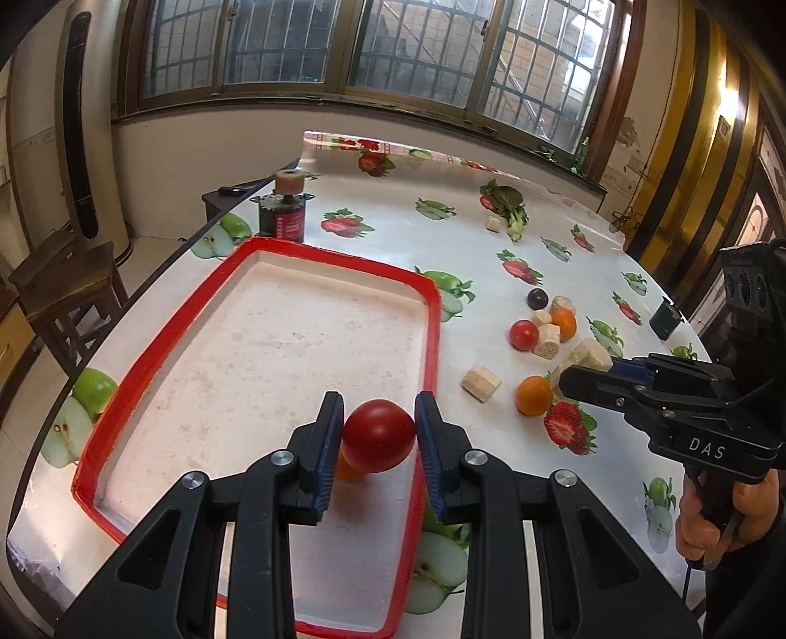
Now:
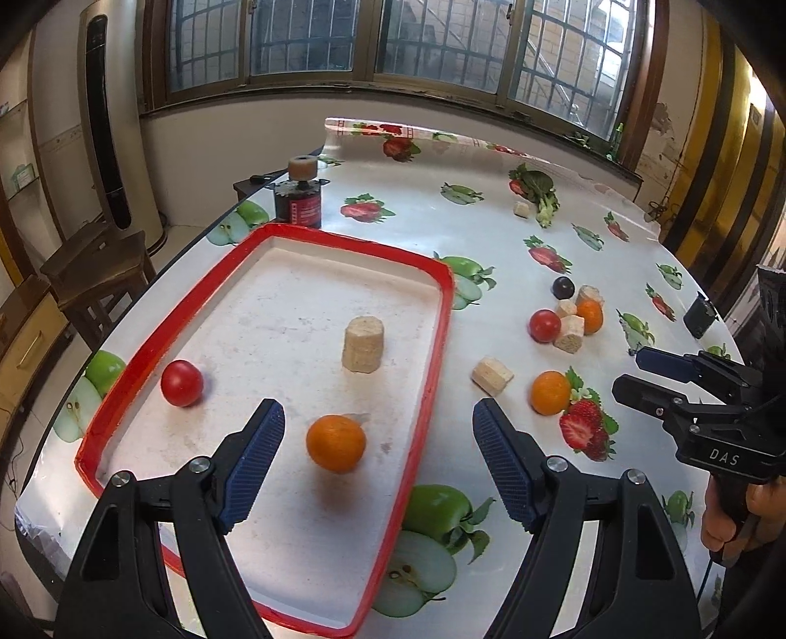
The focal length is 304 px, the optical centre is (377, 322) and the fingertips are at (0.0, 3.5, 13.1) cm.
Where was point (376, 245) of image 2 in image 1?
[364, 260]
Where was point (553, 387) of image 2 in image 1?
[537, 390]
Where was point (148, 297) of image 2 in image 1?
[133, 311]
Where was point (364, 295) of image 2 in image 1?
[352, 309]
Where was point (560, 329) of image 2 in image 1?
[538, 337]
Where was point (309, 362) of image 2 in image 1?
[307, 376]
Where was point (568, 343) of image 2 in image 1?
[545, 350]
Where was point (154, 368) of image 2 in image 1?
[147, 387]
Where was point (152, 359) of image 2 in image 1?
[145, 376]
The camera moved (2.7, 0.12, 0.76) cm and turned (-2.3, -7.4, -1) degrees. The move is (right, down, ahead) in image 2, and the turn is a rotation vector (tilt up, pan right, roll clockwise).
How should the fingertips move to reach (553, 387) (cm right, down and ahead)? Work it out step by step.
In image 1: (537, 390)
Lens distortion: significant, but it mostly cancels in the depth
Corrected for the turn = (537, 390) rotated by (2.3, 7.4, 1) degrees = (588, 386)
Shift in x = 588 − 553 = 35 px
Pixels from centre = 588 − 377 = 211 px
Depth = (focal length × move right − pixels from centre × move ahead) ÷ shift = (304 × 2.7 − 211 × 0.76) ÷ 35 = (820.8 − 160.36) ÷ 35 = 660.44 ÷ 35 = 18.9 cm
Right of the camera ≈ 12.7 cm
Down from the camera ≈ 4.7 cm
Offset = (right, down, depth) − fingertips = (12.7, 4.7, 18.9) − (0.0, 3.5, 13.1) = (12.7, 1.2, 5.8) cm
Would closing now pinch that exact spot? no
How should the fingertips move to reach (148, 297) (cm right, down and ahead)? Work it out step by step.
In image 1: (133, 311)
Lens distortion: significant, but it mostly cancels in the depth
Corrected for the turn = (133, 311) rotated by (2.3, 7.4, 1) degrees = (192, 297)
Shift in x = 192 − 148 = 44 px
Pixels from centre = 192 − 377 = -185 px
Depth = (focal length × move right − pixels from centre × move ahead) ÷ shift = (304 × 2.7 − (-185) × 0.76) ÷ 44 = (820.8 − (-140.6)) ÷ 44 = 961.4 ÷ 44 = 21.8 cm
Right of the camera ≈ -21.0 cm
Down from the camera ≈ -2.3 cm
Offset = (right, down, depth) − fingertips = (-21.0, -2.3, 21.8) − (0.0, 3.5, 13.1) = (-21.0, -5.8, 8.7) cm
Would closing now pinch that exact spot? no
